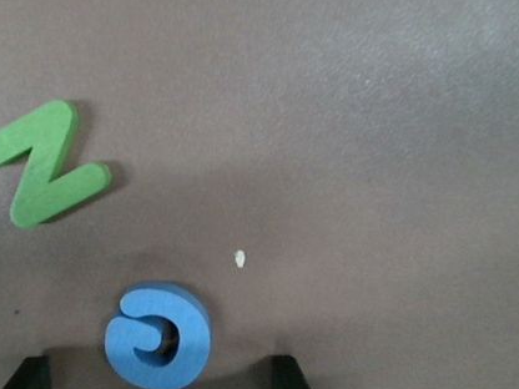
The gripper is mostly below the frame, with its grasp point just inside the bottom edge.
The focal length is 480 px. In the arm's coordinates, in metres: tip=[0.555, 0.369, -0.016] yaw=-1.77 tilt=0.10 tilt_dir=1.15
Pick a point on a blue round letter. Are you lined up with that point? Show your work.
Blue round letter: at (134, 334)
Spot straight below the gripper: (159, 372)
Offset right in the picture ≈ -0.004 m
Offset up in the picture ≈ 0.021 m
Picture right, in the arm's axes = (cos(yaw), sin(yaw)) = (cos(-1.77), sin(-1.77)) = (-0.198, -0.980)
Picture up, in the arm's axes = (-sin(yaw), cos(yaw)) = (0.980, -0.198)
Move = offset right × picture right + offset up × picture up = -0.004 × (-0.198, -0.980) + 0.021 × (0.980, -0.198) = (0.021, 0.000) m
Target = tip + move = (0.555, 0.369) + (0.021, 0.000) = (0.576, 0.369) m
Length of the move = √(0.021² + 0.000²) = 0.021 m
Lined up (within 0.02 m)? 0.021 ≥ 0.02, so no
